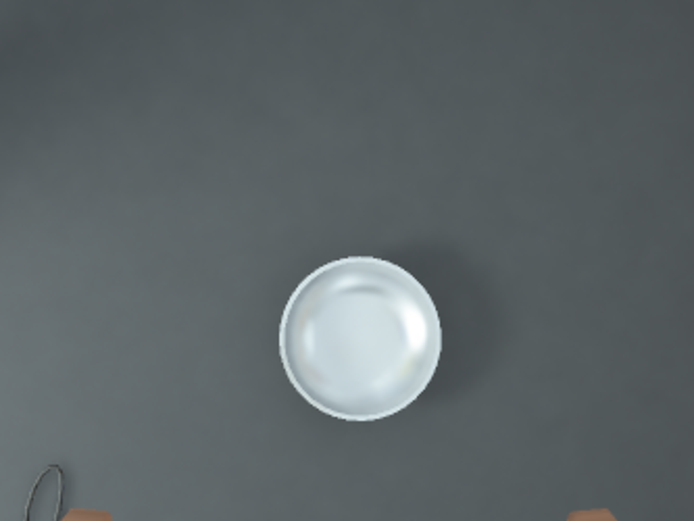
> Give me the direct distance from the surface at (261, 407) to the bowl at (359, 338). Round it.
About 8 centimeters.
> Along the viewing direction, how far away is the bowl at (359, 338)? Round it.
About 42 centimeters.
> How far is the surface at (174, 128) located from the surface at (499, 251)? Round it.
About 24 centimeters.
